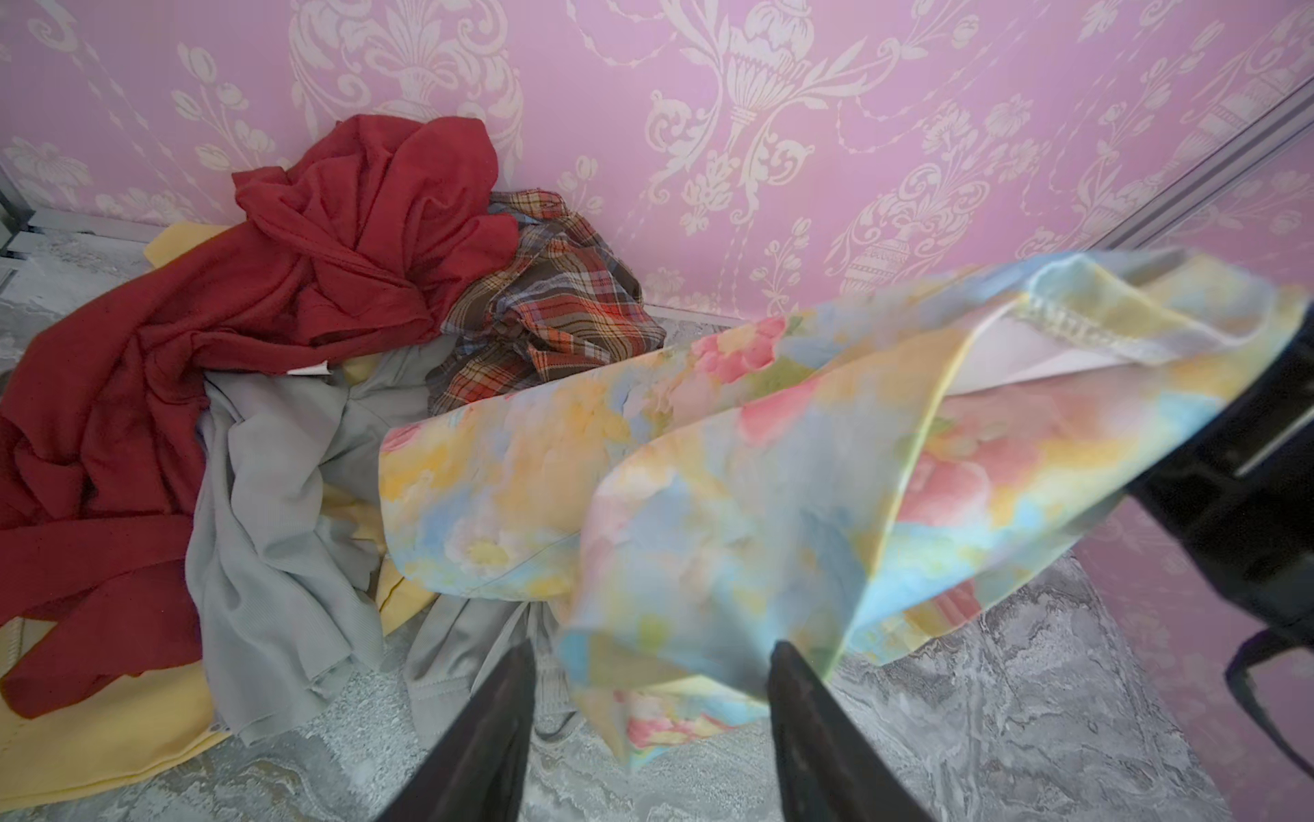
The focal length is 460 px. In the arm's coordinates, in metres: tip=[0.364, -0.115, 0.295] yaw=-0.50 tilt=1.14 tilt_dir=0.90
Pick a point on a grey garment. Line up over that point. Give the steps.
Grey garment: pixel (280, 572)
Spot straight below the gripper: (494, 745)
Error right in the image: about -0.139 m
Error up in the image: about 0.073 m
Image right, in the arm's axes = (cos(yaw), sin(yaw)) = (cos(-0.50), sin(-0.50)) = (0.878, -0.479)
Image up, in the arm's axes = (-sin(yaw), cos(yaw)) = (0.479, 0.878)
Move = error right * image right + error up * image up = -0.139 * (0.878, -0.479) + 0.073 * (0.479, 0.878) = (-0.087, 0.131) m
Target = tip + move = (0.364, -0.115) + (-0.087, 0.131) = (0.277, 0.016) m
Length of the move = sqrt((-0.087)^2 + 0.131^2) = 0.157 m
Lined up to begin with (within 0.02 m)? 0.157 >= 0.02, so no
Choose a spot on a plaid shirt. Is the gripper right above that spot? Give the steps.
Plaid shirt: pixel (554, 318)
Spot straight below the gripper: (494, 745)
Error right in the image: about -0.016 m (as if seen from straight overhead; perspective puts the point's pixel right of the landing spot)
Error up in the image: about 0.249 m
Image right, in the arm's axes = (cos(yaw), sin(yaw)) = (cos(-0.50), sin(-0.50)) = (0.878, -0.479)
Image up, in the arm's axes = (-sin(yaw), cos(yaw)) = (0.479, 0.878)
Move = error right * image right + error up * image up = -0.016 * (0.878, -0.479) + 0.249 * (0.479, 0.878) = (0.105, 0.226) m
Target = tip + move = (0.364, -0.115) + (0.105, 0.226) = (0.469, 0.111) m
Length of the move = sqrt(0.105^2 + 0.226^2) = 0.249 m
Lined up (within 0.02 m)? 0.249 >= 0.02, so no
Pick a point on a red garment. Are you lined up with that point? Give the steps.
Red garment: pixel (367, 238)
Spot straight below the gripper: (494, 745)
Error right in the image: about -0.159 m
Error up in the image: about 0.287 m
Image right, in the arm's axes = (cos(yaw), sin(yaw)) = (cos(-0.50), sin(-0.50)) = (0.878, -0.479)
Image up, in the arm's axes = (-sin(yaw), cos(yaw)) = (0.479, 0.878)
Move = error right * image right + error up * image up = -0.159 * (0.878, -0.479) + 0.287 * (0.479, 0.878) = (-0.002, 0.328) m
Target = tip + move = (0.364, -0.115) + (-0.002, 0.328) = (0.362, 0.213) m
Length of the move = sqrt((-0.002)^2 + 0.328^2) = 0.328 m
Lined up (within 0.02 m)? 0.328 >= 0.02, so no
